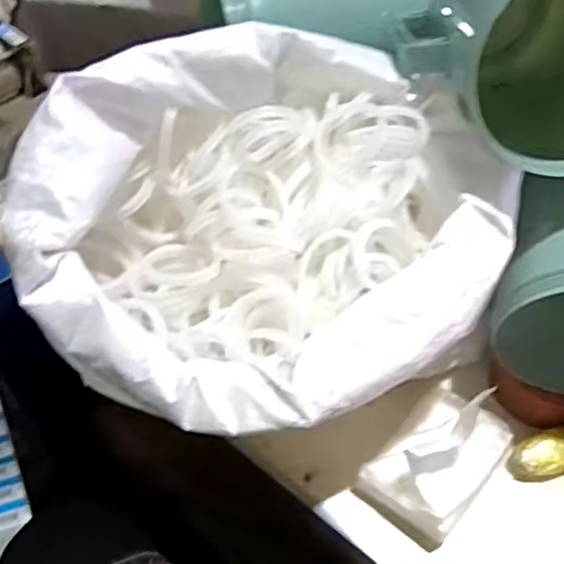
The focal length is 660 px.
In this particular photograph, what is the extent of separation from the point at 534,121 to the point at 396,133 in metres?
0.264

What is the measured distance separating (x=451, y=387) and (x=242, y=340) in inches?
9.63

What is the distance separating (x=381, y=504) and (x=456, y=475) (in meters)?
0.068

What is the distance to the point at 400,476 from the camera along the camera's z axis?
542mm

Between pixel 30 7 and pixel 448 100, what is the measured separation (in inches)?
29.46

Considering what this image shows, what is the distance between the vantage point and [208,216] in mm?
547

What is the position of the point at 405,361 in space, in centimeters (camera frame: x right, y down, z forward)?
(9.0, 6.0, 47.2)

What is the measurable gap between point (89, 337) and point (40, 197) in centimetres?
10.3

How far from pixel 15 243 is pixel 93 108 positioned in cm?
12.1

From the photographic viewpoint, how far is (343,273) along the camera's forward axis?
0.524 meters

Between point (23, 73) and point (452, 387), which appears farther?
point (23, 73)

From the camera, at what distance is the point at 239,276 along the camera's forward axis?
562 millimetres

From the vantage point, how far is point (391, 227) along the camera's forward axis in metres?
0.527

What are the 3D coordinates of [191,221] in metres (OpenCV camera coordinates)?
(-0.076, -0.048, 0.565)

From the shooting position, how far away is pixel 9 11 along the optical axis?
111.6 centimetres

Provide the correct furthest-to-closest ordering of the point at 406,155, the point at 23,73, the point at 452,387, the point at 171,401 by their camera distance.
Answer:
1. the point at 23,73
2. the point at 452,387
3. the point at 406,155
4. the point at 171,401

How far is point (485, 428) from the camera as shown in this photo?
570 mm

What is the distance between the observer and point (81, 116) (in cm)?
50.2

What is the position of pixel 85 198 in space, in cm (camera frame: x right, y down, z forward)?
(-14.0, -5.6, 48.2)

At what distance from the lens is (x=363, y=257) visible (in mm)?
515

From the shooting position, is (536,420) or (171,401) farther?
(536,420)

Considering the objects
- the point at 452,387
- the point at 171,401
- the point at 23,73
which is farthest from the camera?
the point at 23,73

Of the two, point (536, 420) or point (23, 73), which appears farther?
point (23, 73)
